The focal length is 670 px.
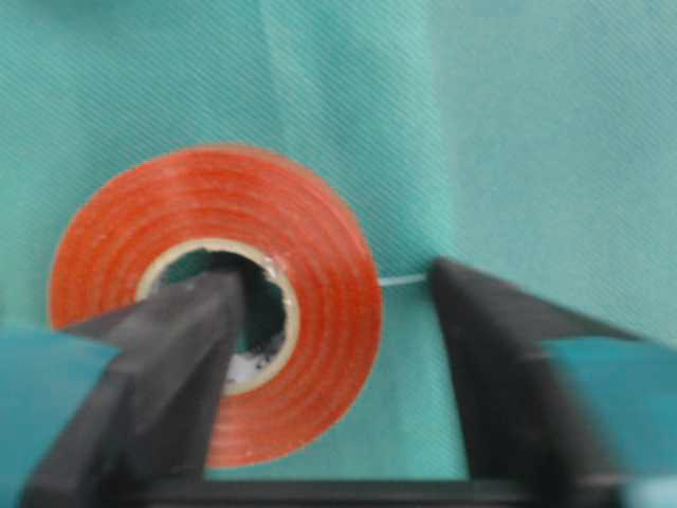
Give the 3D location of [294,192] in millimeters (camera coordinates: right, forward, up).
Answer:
(-7, 148, 13)

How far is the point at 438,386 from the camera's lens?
18.2 cm

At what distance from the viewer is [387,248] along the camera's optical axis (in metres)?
0.17

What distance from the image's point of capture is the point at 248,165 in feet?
0.48

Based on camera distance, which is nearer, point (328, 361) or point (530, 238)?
point (328, 361)

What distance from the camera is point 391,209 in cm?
17.0

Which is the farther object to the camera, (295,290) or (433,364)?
(433,364)

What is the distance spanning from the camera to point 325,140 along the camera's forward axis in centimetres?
16.6

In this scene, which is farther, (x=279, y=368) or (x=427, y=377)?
(x=427, y=377)

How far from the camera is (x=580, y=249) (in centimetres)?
17.8

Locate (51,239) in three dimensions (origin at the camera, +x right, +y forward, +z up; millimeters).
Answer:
(-69, 169, 2)

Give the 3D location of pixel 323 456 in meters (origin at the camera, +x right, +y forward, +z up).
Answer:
(-0.001, 0.185, -0.057)

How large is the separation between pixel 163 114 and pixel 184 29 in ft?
0.07

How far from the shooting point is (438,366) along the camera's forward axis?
0.591ft

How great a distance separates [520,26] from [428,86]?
0.03 metres

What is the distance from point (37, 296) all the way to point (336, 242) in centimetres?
8.1

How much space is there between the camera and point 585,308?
18.3cm

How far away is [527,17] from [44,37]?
0.12 meters

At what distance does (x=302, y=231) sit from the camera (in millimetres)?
150

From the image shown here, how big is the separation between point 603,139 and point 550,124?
15mm

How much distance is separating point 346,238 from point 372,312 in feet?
0.06
